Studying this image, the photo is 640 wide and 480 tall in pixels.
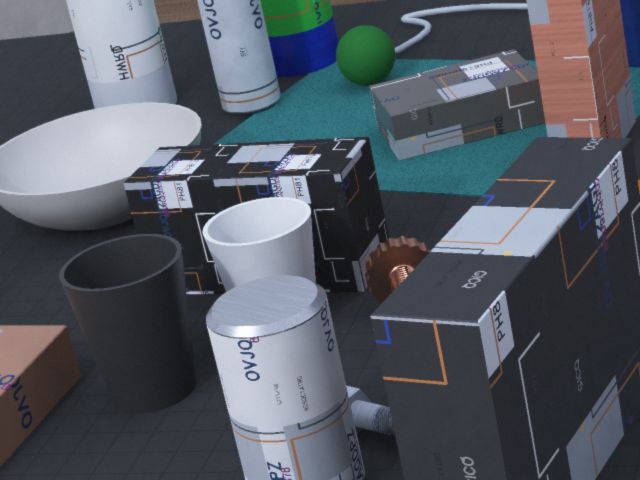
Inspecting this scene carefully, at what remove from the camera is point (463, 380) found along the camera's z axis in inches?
34.21

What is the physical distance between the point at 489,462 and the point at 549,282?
3.88 inches

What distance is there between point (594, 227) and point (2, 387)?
0.39 meters

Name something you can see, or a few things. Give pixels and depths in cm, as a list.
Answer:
- cup (135, 318): 111.6 cm
- box (458, 104): 143.7 cm

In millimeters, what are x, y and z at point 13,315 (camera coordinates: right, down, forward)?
(-222, 55, 1327)

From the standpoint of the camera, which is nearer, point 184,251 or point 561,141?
point 561,141

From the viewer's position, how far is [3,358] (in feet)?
3.85

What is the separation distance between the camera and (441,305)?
2.859 feet

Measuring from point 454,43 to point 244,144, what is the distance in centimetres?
44.0

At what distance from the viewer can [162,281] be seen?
1.12 metres

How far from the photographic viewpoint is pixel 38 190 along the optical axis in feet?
4.93

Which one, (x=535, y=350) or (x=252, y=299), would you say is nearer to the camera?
(x=535, y=350)

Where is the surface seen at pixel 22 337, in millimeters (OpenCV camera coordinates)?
(-194, 64, 1195)

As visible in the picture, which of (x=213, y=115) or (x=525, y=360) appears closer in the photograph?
(x=525, y=360)

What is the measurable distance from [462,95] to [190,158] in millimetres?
258

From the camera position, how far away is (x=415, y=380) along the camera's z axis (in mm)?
883

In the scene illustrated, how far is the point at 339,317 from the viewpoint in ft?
4.01

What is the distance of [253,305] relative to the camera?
979mm
